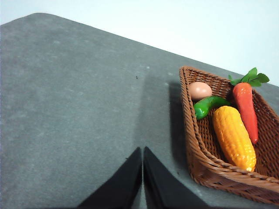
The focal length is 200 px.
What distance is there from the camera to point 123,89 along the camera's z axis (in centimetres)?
41.8

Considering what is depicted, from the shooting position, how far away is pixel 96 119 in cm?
31.7

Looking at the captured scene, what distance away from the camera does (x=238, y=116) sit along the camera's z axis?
34.0cm

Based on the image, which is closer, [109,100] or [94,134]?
[94,134]

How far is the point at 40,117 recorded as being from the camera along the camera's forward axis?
28.5 centimetres

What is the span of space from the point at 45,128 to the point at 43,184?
0.085m

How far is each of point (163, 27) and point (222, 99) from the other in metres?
0.372

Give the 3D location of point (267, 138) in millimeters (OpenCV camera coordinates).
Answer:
(227, 62, 363)

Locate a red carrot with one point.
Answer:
(246, 109)

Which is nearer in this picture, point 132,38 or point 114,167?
point 114,167

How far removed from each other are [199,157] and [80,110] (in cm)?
19.9

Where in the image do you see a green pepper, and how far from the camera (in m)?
[208,106], 0.383 m

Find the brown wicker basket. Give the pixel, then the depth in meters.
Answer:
(205, 161), 0.219 meters

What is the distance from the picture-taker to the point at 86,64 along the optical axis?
0.455 meters

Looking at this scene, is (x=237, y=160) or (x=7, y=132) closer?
(x=7, y=132)

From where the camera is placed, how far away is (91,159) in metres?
0.254

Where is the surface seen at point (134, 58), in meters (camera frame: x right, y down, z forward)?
(-0.023, -0.133, 0.574)

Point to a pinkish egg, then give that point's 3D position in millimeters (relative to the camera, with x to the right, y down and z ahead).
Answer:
[200,90], at (122, -30, 421)

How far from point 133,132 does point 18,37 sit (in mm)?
370

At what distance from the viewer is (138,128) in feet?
1.082

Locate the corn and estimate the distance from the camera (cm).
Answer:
(233,137), 29.8 cm

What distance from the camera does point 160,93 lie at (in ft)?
1.485
